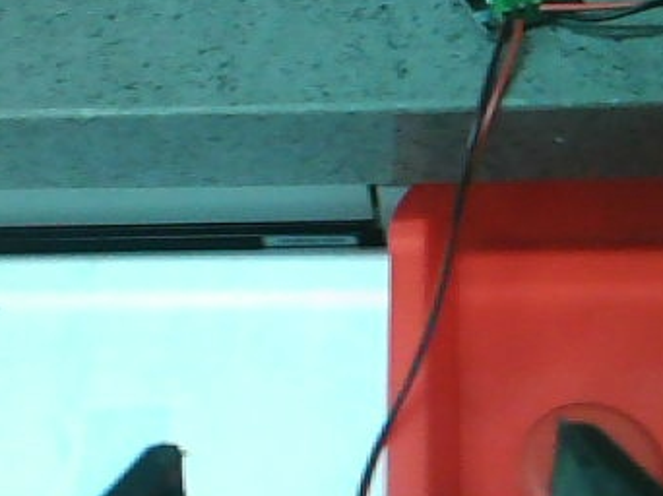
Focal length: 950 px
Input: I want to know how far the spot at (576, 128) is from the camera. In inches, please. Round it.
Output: ~12 inches
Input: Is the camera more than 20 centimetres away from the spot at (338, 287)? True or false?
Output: true
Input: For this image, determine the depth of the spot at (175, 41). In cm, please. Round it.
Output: ~33 centimetres
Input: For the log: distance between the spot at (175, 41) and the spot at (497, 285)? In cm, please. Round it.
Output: ~15 centimetres
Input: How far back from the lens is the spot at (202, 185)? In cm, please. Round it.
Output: ~34 centimetres
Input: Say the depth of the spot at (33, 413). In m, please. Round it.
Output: ~0.36 metres
